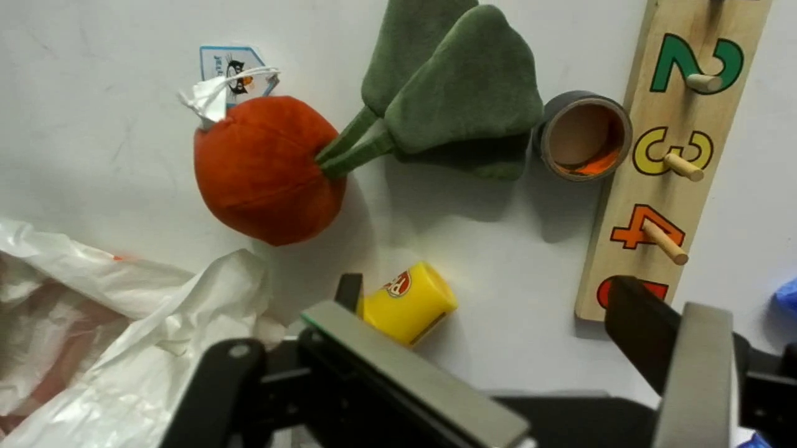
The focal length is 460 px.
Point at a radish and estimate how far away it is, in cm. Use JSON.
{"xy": [268, 173], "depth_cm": 21.5}
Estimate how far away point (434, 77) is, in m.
0.226
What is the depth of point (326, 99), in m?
0.268
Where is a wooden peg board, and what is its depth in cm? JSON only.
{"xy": [667, 156], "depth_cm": 24.8}
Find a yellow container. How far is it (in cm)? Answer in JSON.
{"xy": [415, 302], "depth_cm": 27.1}
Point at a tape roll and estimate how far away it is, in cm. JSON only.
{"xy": [586, 139], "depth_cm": 26.2}
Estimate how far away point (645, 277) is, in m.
0.280
